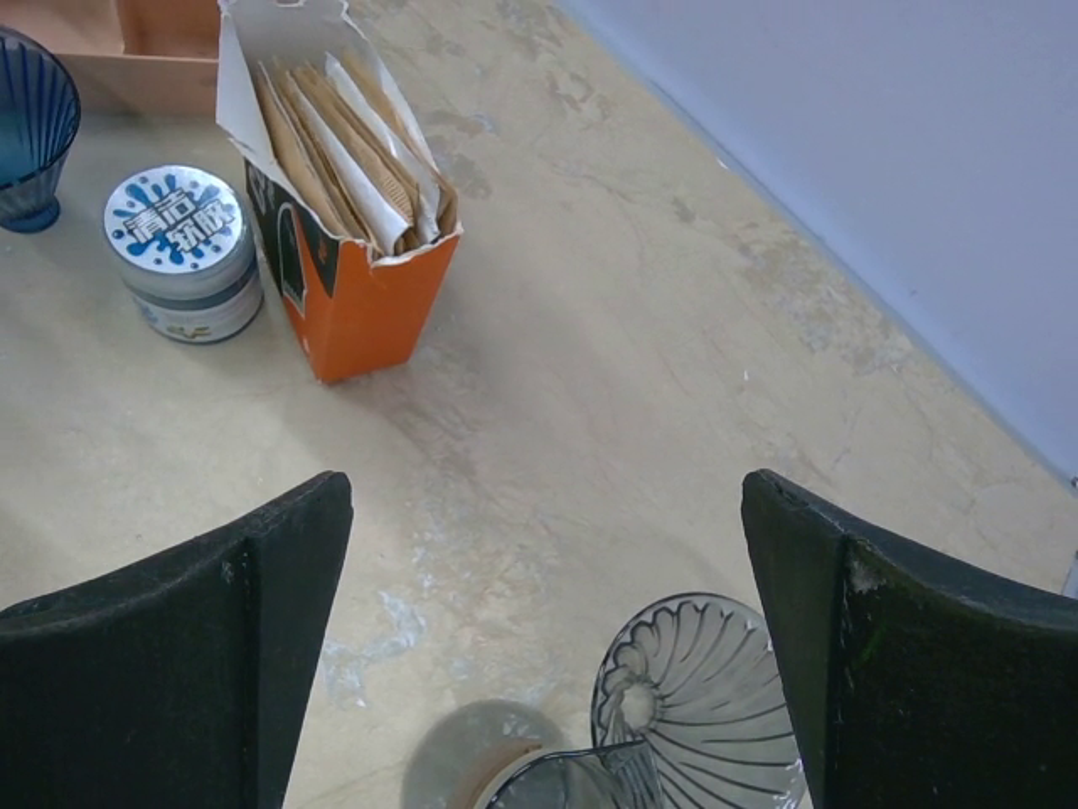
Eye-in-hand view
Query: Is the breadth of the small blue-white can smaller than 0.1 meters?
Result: yes
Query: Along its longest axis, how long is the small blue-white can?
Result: 0.089 meters
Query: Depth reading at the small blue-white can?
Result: 0.308 meters
